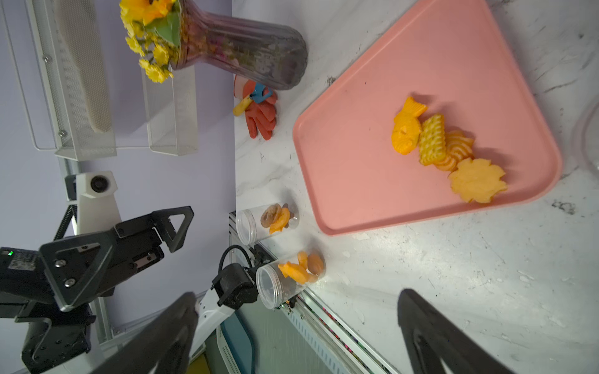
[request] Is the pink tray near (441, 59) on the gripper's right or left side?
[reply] Right
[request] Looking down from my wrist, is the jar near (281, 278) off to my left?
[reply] Yes
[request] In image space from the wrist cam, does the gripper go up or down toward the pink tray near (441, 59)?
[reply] Up
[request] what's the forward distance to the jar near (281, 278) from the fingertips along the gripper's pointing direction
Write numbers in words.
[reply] Eight inches
